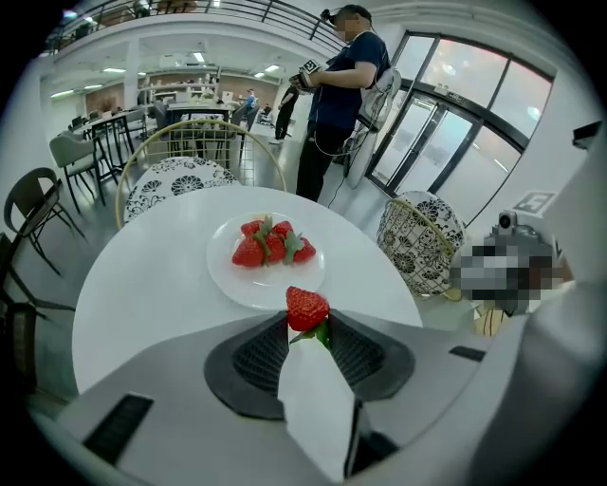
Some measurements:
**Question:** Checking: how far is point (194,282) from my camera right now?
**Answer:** 129mm

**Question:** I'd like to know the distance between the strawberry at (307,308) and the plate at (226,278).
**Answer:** 93mm

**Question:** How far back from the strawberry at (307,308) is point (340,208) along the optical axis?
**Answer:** 1774mm

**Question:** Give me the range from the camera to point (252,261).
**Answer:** 153mm

